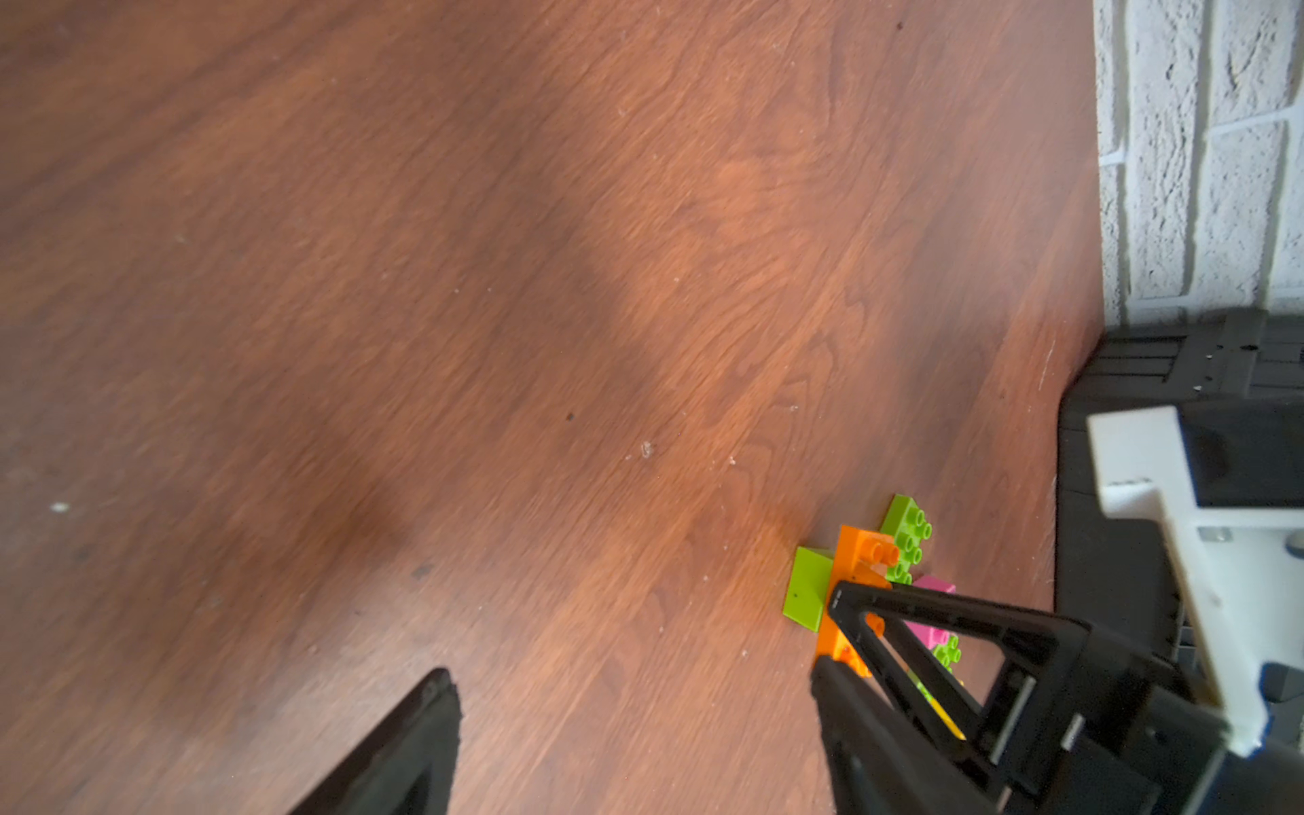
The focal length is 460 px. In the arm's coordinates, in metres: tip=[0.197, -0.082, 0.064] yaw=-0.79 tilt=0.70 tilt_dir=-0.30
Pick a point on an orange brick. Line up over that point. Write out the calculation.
Orange brick: pixel (859, 566)
Spot straight below the gripper: (530, 569)
Gap right in the image ≈ 0.140 m
Gap up in the image ≈ -0.028 m
Image right, in the arm's axes = (cos(yaw), sin(yaw)) = (cos(-0.79), sin(-0.79)) = (0.704, -0.710)
Image up, in the arm's axes = (-sin(yaw), cos(yaw)) = (0.710, 0.704)
Move = gap right × image right + gap up × image up = 0.140 × (0.704, -0.710) + (-0.028) × (0.710, 0.704) = (0.079, -0.119) m
Goal = tip + move = (0.197, -0.082) + (0.079, -0.119) = (0.276, -0.201) m
Distance to move = √(0.079² + (-0.119)²) = 0.143 m
Lined up before moving (within 0.02 m)? 0.143 ≥ 0.02, so no
